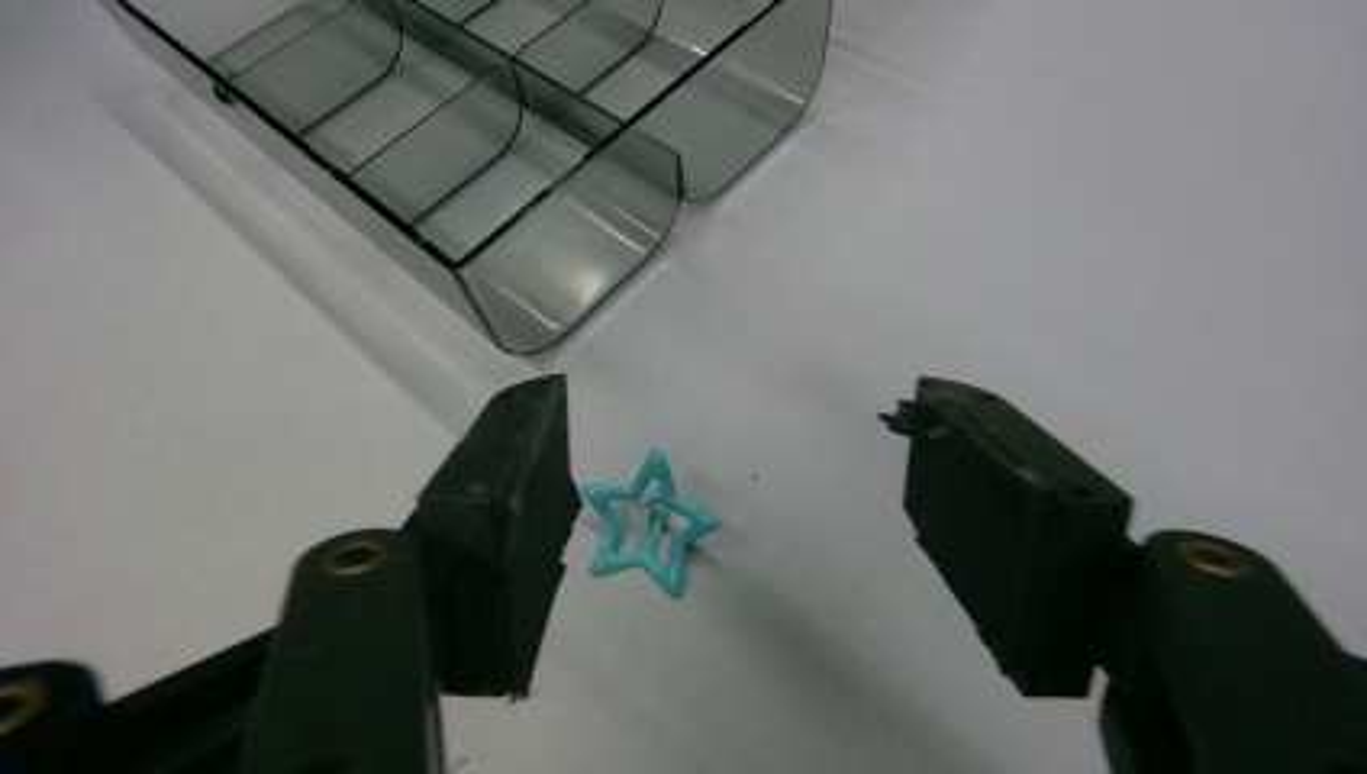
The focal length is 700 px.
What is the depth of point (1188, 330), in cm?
16.2
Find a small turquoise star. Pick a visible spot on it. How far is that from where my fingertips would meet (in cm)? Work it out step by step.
Where the fingertips would meet: at (737, 426), depth ≈ 11.2 cm
Small turquoise star: at (652, 491), depth ≈ 15.3 cm
Forward = object depth − fingertip depth = 15.3 − 11.2 = 4.1 cm
Right of the fingertips ≈ -1.5 cm
Down from the fingertips ≈ 1.7 cm
Distance = √(forward² + right² + down²) = √(4.1² + (-1.5)² + 1.7²) = 4.7 cm
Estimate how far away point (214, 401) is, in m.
0.17
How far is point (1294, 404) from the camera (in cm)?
15.2
